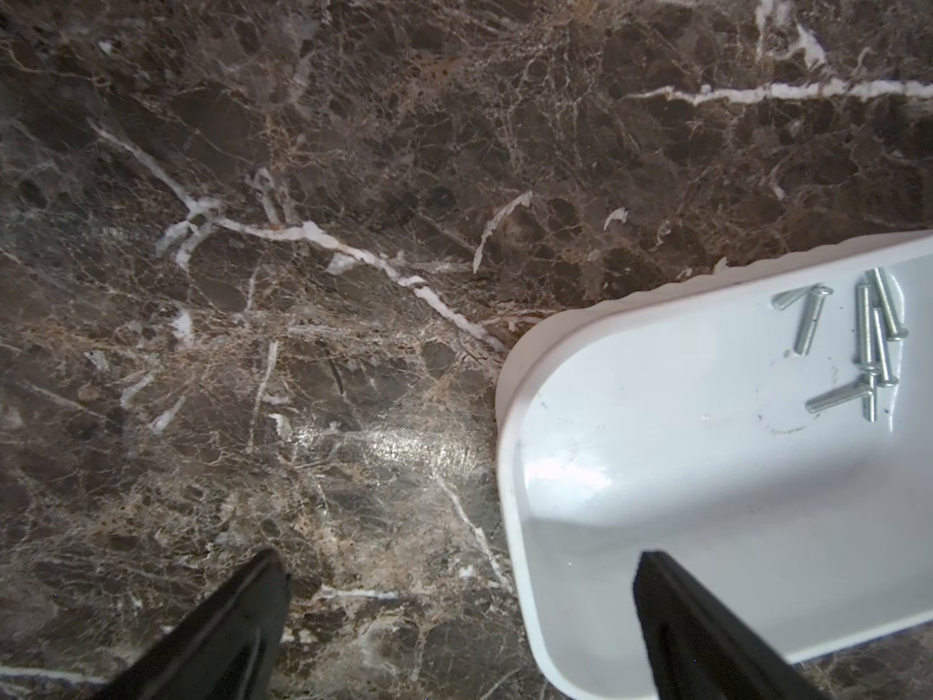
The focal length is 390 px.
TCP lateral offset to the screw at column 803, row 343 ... right by 17.9 centimeters
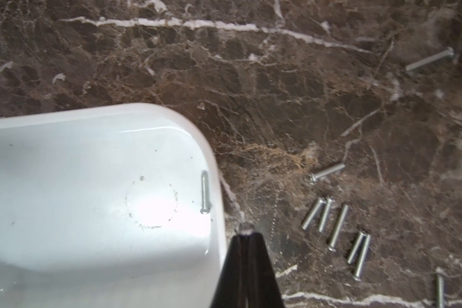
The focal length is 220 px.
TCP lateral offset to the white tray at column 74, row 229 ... left by 15.6 centimeters
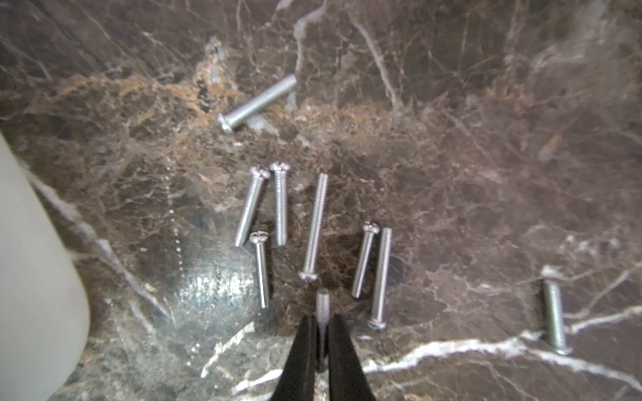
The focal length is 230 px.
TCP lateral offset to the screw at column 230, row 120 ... left by 3.4 centimeters
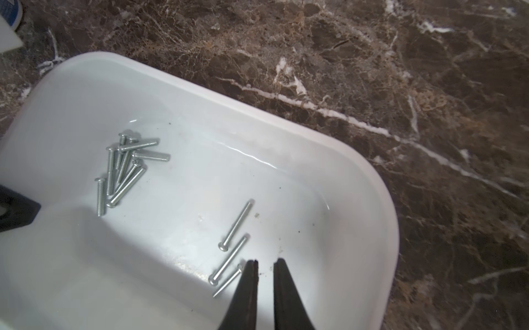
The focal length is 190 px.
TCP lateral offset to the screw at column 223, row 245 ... left by 3.5 centimeters
